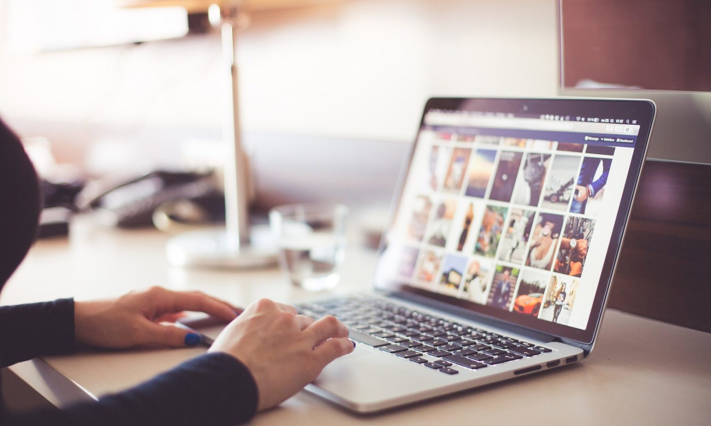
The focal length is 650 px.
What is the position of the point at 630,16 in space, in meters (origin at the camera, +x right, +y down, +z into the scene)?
(0.35, -0.25, 0.84)

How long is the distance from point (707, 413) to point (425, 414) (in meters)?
0.25

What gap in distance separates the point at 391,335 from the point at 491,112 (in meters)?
0.34

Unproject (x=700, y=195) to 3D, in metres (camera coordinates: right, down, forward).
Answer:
(0.43, -0.02, 0.81)

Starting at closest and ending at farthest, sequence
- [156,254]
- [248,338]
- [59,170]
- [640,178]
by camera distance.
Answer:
[248,338], [640,178], [156,254], [59,170]

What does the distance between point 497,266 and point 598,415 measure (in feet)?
0.87

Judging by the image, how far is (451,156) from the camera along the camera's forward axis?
0.92 metres

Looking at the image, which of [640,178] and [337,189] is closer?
[640,178]

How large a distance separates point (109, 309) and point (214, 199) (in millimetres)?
810

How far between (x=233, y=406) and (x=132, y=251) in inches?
33.3

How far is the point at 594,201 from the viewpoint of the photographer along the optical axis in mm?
730

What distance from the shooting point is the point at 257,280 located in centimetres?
110

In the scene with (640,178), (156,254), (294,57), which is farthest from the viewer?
(294,57)

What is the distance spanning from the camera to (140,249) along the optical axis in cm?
133

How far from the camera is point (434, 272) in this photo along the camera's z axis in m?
0.88

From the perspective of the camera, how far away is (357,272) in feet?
3.76

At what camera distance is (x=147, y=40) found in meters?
1.55

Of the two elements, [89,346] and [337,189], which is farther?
[337,189]

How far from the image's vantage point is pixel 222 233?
4.48 feet

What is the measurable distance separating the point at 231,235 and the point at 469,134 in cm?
59

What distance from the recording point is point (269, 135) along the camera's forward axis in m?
1.61

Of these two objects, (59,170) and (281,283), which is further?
(59,170)

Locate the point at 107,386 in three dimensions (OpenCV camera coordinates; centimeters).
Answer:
(-24, 17, 64)
